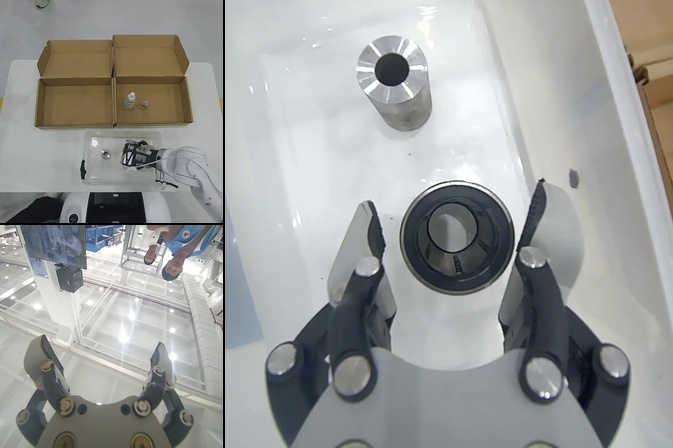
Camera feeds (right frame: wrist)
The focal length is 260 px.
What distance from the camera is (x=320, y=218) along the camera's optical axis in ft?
0.60

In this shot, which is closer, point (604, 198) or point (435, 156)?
point (604, 198)

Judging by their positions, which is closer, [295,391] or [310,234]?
[295,391]

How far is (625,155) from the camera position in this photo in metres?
0.09

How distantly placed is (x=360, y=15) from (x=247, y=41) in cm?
8.2

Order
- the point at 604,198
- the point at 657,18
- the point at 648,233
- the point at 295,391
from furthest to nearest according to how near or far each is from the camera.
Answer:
1. the point at 657,18
2. the point at 604,198
3. the point at 648,233
4. the point at 295,391

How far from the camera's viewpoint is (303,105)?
178mm

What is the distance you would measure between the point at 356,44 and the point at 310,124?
68mm

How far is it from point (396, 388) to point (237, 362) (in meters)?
0.49

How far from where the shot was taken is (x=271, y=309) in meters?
0.19

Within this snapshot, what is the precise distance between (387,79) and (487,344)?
0.18 meters

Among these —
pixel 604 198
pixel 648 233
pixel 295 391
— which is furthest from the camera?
pixel 604 198

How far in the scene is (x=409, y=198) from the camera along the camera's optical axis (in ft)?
0.60

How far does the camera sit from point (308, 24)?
0.17m

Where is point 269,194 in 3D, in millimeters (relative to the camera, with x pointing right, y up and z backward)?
(-128, 20, -182)

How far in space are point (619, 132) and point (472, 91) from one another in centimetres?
11.7

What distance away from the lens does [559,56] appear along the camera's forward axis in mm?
115

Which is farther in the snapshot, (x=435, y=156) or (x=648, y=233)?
(x=435, y=156)

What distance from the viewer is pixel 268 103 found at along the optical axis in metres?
0.18

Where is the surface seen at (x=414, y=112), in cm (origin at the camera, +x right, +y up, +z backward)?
(-2.1, 6.7, -14.9)

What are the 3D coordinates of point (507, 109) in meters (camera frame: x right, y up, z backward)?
(0.043, 0.084, -0.178)

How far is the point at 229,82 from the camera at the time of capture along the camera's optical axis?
173mm

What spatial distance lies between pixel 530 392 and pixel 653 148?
91mm
